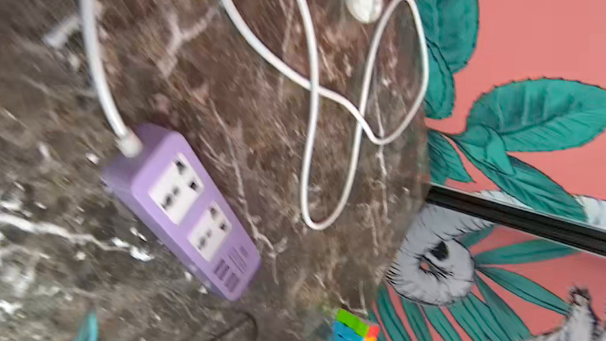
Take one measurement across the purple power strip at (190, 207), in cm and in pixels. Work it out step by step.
Real size ~ 5.2 cm
Edge pixels: (160, 238), (214, 185)
Size in pixels = sqrt((214 - 160)**2 + (238 - 185)**2) = 76 px
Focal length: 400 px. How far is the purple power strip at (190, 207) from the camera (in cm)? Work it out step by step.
Distance from the camera = focal length * real size / size in pixels = 400 * 5.2 / 76 = 27.4 cm
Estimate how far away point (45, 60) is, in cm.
20.9
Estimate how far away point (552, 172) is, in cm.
69.8
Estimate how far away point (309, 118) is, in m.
0.416
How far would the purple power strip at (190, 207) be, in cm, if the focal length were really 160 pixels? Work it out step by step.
Distance from the camera = focal length * real size / size in pixels = 160 * 5.2 / 76 = 10.9 cm
